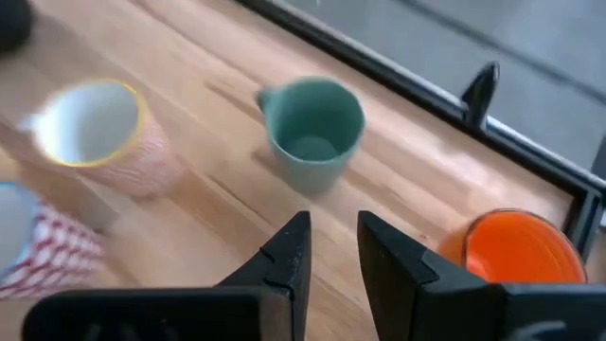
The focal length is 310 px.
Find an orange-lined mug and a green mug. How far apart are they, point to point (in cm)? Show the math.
Orange-lined mug: pixel (93, 127), depth ≈ 26.9 cm
Green mug: pixel (310, 108), depth ≈ 31.3 cm
Offset across the image ≈ 19.2 cm
Depth offset = 31.3 - 26.9 = 4.4 cm
Distance = sqrt(offset across the image^2 + depth offset^2) = sqrt(19.2^2 + 4.4^2) = 19.7 cm
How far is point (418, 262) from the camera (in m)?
0.069
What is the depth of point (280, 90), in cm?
27.7
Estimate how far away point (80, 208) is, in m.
0.328
